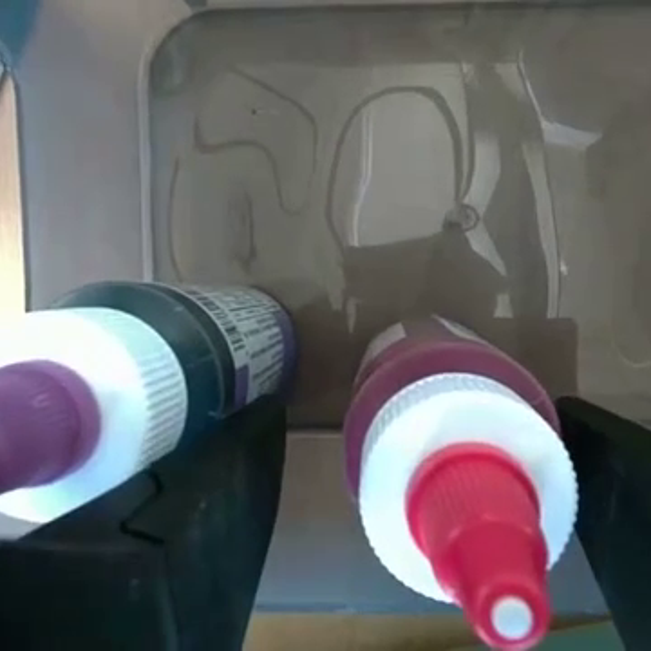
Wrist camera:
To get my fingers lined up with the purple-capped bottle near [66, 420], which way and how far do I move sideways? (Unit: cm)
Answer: 4.5 centimetres left.
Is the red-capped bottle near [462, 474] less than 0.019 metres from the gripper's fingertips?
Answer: No
